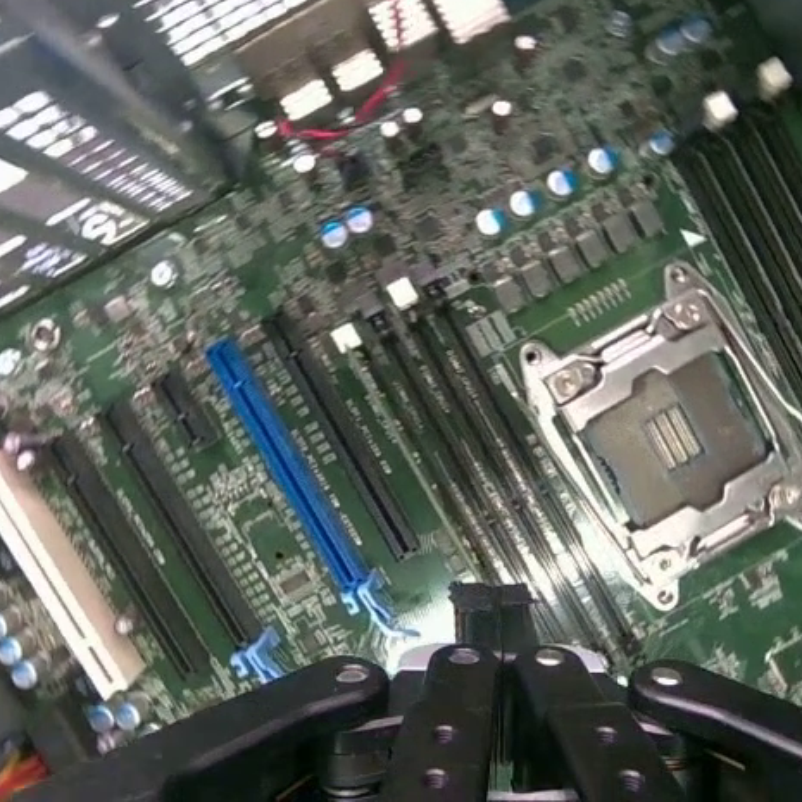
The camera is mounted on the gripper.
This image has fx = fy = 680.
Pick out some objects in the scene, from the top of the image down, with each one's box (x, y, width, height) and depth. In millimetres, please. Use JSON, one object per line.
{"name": "blue capacitor", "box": [586, 147, 33, 31], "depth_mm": 216}
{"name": "blue capacitor", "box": [547, 169, 31, 31], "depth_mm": 215}
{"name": "blue capacitor", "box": [509, 190, 31, 29], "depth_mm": 216}
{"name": "blue capacitor", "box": [345, 205, 29, 30], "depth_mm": 213}
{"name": "blue capacitor", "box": [474, 209, 33, 29], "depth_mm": 215}
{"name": "blue capacitor", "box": [321, 221, 27, 29], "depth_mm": 213}
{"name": "black PCIe slot", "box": [407, 310, 200, 333], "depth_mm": 223}
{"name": "black PCIe slot", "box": [262, 316, 157, 245], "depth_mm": 221}
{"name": "blue PCIe slot", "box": [205, 340, 197, 295], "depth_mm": 217}
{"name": "black RAM slot", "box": [152, 371, 67, 77], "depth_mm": 214}
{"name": "black PCIe slot", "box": [100, 398, 162, 249], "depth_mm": 222}
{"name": "black PCIe slot", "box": [48, 435, 162, 241], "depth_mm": 222}
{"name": "blue capacitor", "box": [86, 704, 30, 29], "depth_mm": 221}

